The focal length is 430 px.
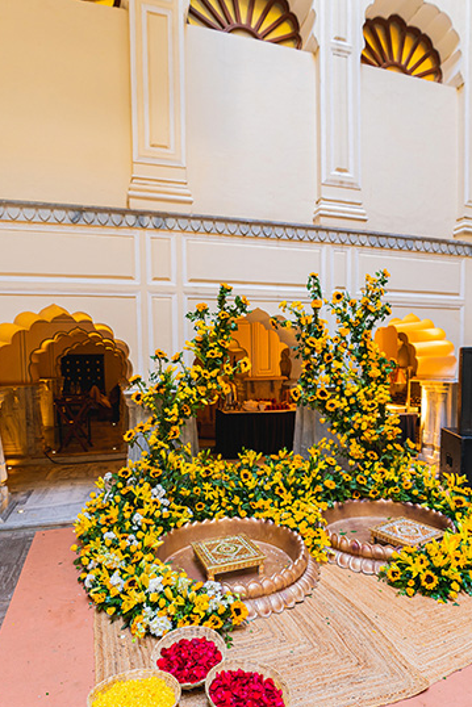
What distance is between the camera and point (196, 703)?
2045 millimetres

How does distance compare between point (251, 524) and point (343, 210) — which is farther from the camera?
point (343, 210)

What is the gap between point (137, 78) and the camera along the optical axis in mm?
5475

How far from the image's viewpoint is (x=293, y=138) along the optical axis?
6197mm

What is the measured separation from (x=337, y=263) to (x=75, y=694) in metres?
5.41

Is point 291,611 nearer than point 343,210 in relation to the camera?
Yes

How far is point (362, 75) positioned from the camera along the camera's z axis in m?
6.52

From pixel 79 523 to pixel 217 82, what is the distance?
555cm

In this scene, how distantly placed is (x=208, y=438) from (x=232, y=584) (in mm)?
7033

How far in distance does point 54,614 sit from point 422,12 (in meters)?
9.06

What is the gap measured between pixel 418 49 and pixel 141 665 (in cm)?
894

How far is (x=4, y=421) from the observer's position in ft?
26.2

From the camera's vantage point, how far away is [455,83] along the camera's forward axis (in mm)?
7028

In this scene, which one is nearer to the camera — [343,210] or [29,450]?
[343,210]

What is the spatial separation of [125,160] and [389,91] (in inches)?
159

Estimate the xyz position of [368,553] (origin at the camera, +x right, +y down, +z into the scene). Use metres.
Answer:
(1.09, 1.65, 3.40)

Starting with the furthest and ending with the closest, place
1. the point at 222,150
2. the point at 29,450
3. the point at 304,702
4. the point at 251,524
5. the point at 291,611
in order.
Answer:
the point at 29,450 > the point at 222,150 > the point at 251,524 > the point at 291,611 > the point at 304,702

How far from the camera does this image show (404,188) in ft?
21.9

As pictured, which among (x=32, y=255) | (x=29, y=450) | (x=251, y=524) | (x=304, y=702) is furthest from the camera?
(x=29, y=450)

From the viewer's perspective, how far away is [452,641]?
2.46 metres

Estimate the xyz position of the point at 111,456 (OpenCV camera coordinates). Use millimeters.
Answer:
(-2397, 2005, 8207)

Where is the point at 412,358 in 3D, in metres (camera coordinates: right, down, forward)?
(4.81, 0.16, 11.77)

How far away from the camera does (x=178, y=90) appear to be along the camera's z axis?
18.4 ft
